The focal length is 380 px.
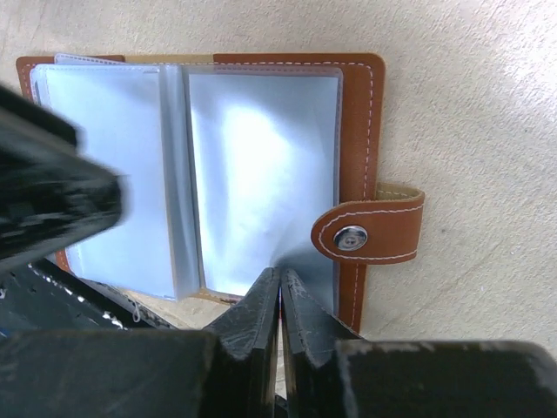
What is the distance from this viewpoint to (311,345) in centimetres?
7.3

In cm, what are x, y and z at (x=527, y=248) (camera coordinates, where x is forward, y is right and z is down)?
(11.8, 8.0, 1.3)

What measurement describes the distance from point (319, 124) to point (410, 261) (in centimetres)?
5.8

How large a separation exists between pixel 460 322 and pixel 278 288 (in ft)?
0.226

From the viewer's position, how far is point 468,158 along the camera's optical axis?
0.384ft

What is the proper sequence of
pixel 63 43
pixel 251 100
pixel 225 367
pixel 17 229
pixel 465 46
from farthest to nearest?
pixel 63 43 → pixel 251 100 → pixel 465 46 → pixel 17 229 → pixel 225 367

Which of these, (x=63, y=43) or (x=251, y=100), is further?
(x=63, y=43)

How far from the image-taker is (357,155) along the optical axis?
0.125 meters

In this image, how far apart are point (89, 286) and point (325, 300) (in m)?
0.137

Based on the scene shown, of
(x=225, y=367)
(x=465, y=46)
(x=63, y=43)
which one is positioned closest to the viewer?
(x=225, y=367)

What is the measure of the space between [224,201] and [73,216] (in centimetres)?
7.2

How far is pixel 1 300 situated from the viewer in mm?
233

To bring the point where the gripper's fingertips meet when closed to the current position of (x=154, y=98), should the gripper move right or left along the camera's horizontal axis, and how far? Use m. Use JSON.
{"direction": "left", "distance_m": 0.044}

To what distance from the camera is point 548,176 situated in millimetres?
110

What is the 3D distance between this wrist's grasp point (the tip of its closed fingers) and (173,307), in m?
0.068

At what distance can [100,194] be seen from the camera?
8.0cm

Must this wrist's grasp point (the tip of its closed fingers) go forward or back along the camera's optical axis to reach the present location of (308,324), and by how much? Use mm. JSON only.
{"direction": "back", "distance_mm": 62}

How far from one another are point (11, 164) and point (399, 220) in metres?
0.098

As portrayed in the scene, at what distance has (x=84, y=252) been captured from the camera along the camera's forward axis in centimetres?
17.3

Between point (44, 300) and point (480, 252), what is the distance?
22.7 centimetres

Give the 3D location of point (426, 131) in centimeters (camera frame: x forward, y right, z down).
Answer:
(12.0, 4.7, -2.4)

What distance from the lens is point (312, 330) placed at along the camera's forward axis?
3.25 inches

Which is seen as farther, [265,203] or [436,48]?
[265,203]

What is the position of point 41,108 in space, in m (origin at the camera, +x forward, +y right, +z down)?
(0.096, -0.060, -0.025)

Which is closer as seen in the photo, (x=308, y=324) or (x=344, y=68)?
(x=308, y=324)

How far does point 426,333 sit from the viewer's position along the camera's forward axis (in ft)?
0.459

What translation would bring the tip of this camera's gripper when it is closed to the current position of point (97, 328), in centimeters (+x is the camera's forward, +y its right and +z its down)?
(6.1, -10.1, 3.8)
